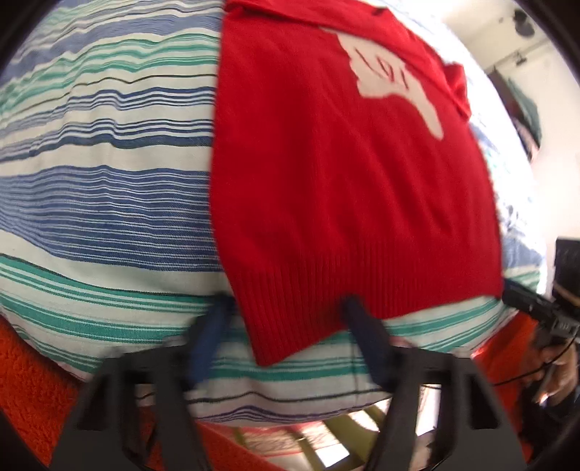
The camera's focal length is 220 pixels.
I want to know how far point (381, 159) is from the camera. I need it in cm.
12.7 cm
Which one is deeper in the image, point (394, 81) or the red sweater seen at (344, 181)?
point (394, 81)
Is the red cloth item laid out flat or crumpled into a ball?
The red cloth item is laid out flat.
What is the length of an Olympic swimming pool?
50 metres.
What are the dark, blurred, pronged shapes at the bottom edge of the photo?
They are the fingers of the gripper that carries the camera.
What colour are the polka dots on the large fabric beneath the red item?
It has stripes, not polka dots.
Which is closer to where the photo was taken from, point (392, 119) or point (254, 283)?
point (254, 283)
